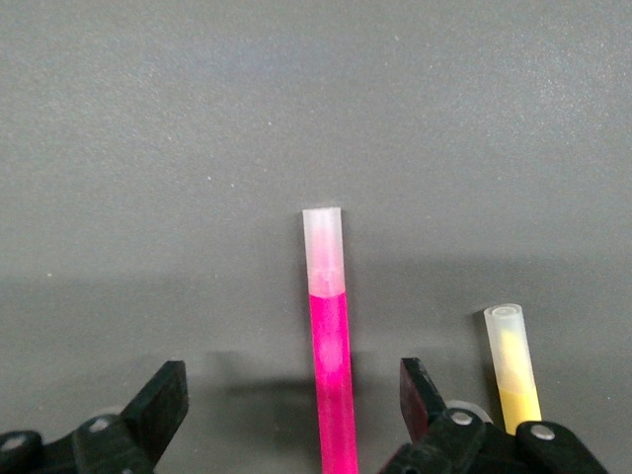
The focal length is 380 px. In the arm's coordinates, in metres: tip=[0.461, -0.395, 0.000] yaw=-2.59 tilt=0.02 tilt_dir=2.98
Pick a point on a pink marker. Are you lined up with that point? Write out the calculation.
Pink marker: pixel (330, 346)
Going straight down, the gripper lands at: (295, 380)
Gap right in the image ~ 0.016 m
Gap up in the image ~ 0.020 m
Image right, in the arm's axes = (cos(yaw), sin(yaw)) = (cos(-2.59), sin(-2.59)) = (-0.852, -0.524)
Image up, in the arm's axes = (-sin(yaw), cos(yaw)) = (0.524, -0.852)
Move = gap right * image right + gap up * image up = 0.016 * (-0.852, -0.524) + 0.020 * (0.524, -0.852) = (-0.003, -0.025) m
Goal = tip + move = (0.461, -0.395) + (-0.003, -0.025) = (0.458, -0.420) m
Length of the move = sqrt((-0.003)**2 + (-0.025)**2) = 0.025 m
Lined up (within 0.02 m)? 0.025 >= 0.02, so no
